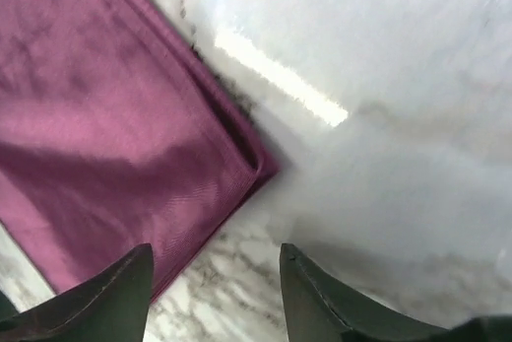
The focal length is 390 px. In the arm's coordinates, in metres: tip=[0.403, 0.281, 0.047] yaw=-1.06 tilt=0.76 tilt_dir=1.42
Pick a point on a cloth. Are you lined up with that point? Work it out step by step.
Cloth: at (61, 94)
Where the gripper would land if lowered straight down: (251, 228)
Offset right in the picture ≈ -0.123 m
Offset up in the picture ≈ 0.046 m
Picture right, in the arm's axes = (cos(yaw), sin(yaw)) = (cos(-1.06), sin(-1.06)) = (0.489, -0.872)
Picture up, in the arm's axes = (-sin(yaw), cos(yaw)) = (0.872, 0.489)
Move = offset right · picture right + offset up · picture up = -0.123 · (0.489, -0.872) + 0.046 · (0.872, 0.489) = (-0.020, 0.130) m
Goal = tip + move = (0.403, 0.281) + (-0.020, 0.130) = (0.383, 0.411) m
Distance to move = √((-0.020)² + 0.130²) = 0.132 m
Lined up (within 0.02 m)? 0.132 ≥ 0.02, so no
